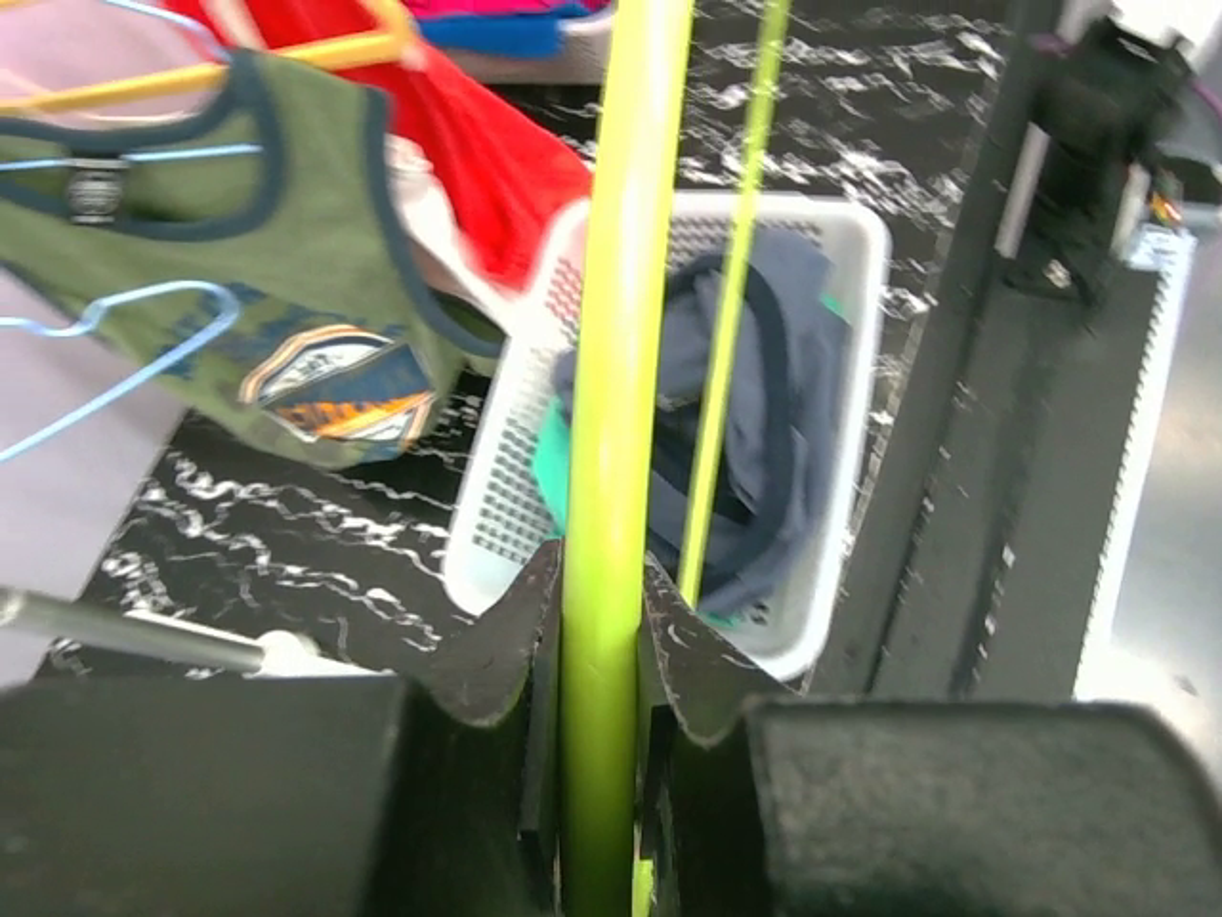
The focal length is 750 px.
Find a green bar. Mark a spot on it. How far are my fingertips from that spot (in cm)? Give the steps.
Where the fingertips would meet: pixel (604, 562), depth ≈ 14.9 cm
Green bar: pixel (642, 96), depth ≈ 10.7 cm
Forward = object depth - fingertip depth = 10.7 - 14.9 = -4.2 cm
Right of the fingertips ≈ 0.6 cm
Down from the fingertips ≈ -7.3 cm
Total distance = √(forward² + right² + down²) = √((-4.2)² + 0.6² + (-7.3)²) = 8.4 cm
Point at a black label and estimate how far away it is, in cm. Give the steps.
Pixel: (96, 182)
Edges: (90, 225), (99, 158)
Apparent size = √((99 - 90)² + (225 - 158)²) = 68 px
Physical size ≈ 3.8 cm
Depth = focal length × physical size / apparent size = 750 × 3.8 / 68 = 41.9 cm
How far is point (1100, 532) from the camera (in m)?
0.51
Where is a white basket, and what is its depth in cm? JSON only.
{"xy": [503, 520], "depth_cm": 56.6}
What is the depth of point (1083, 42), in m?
0.49
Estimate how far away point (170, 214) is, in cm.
46.0
